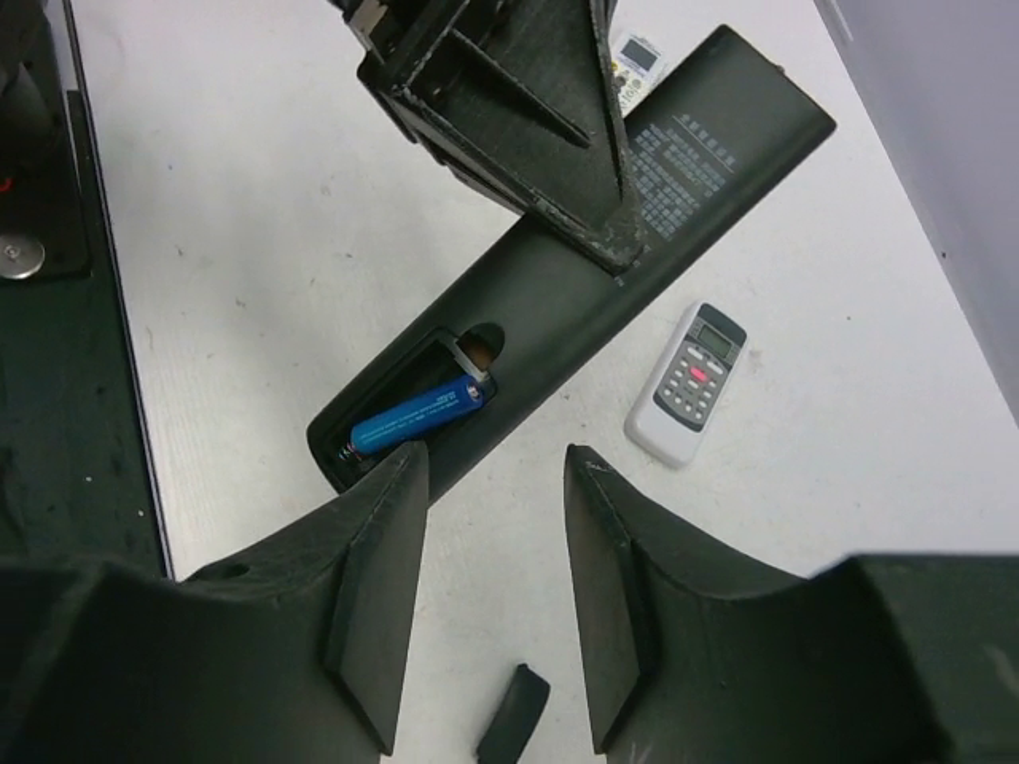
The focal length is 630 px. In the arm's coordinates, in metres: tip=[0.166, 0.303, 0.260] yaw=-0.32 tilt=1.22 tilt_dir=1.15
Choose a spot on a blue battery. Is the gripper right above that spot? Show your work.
Blue battery: at (454, 398)
Going straight down, the gripper lands at: (455, 488)
Offset right in the picture ≈ -0.004 m
Offset up in the picture ≈ 0.023 m
Picture right, in the arm's axes = (cos(yaw), sin(yaw)) = (cos(-0.32), sin(-0.32)) = (0.949, -0.315)
Picture up, in the arm's axes = (-sin(yaw), cos(yaw)) = (0.315, 0.949)
Move = offset right × picture right + offset up × picture up = -0.004 × (0.949, -0.315) + 0.023 × (0.315, 0.949) = (0.003, 0.023) m
Goal = tip + move = (0.166, 0.303) + (0.003, 0.023) = (0.169, 0.326) m
Distance to move = √(0.003² + 0.023²) = 0.023 m
Lined up (within 0.02 m)? 0.023 ≥ 0.02, so no
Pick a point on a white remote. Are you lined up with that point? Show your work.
White remote: at (674, 409)
Going straight down, the gripper lands at: (455, 488)
Offset right in the picture ≈ 0.199 m
Offset up in the picture ≈ 0.098 m
Picture right, in the arm's axes = (cos(yaw), sin(yaw)) = (cos(-0.32), sin(-0.32)) = (0.949, -0.315)
Picture up, in the arm's axes = (-sin(yaw), cos(yaw)) = (0.315, 0.949)
Move = offset right × picture right + offset up × picture up = 0.199 × (0.949, -0.315) + 0.098 × (0.315, 0.949) = (0.220, 0.030) m
Goal = tip + move = (0.166, 0.303) + (0.220, 0.030) = (0.386, 0.333) m
Distance to move = √(0.220² + 0.030²) = 0.222 m
Lined up (within 0.02 m)? 0.222 ≥ 0.02, so no
